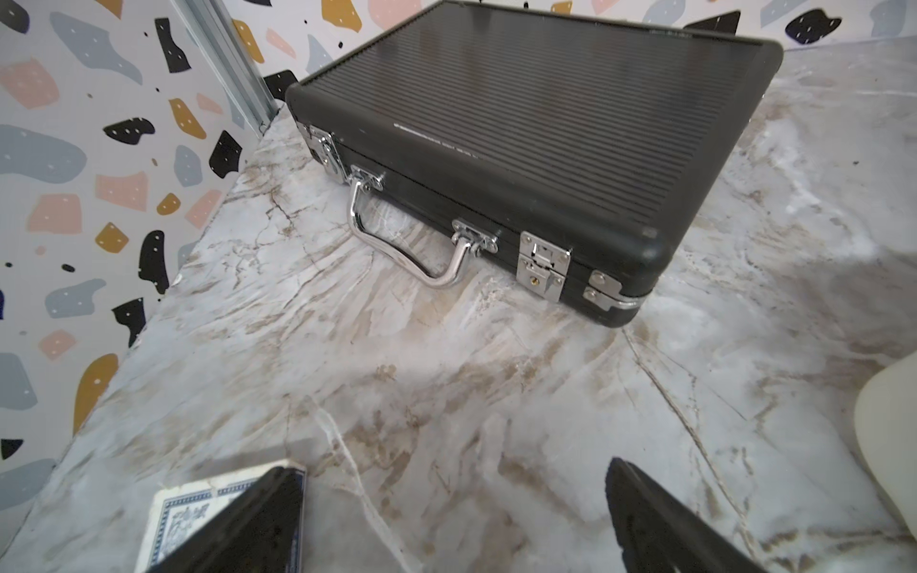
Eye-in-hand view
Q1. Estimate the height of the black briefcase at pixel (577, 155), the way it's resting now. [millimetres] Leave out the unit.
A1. 69

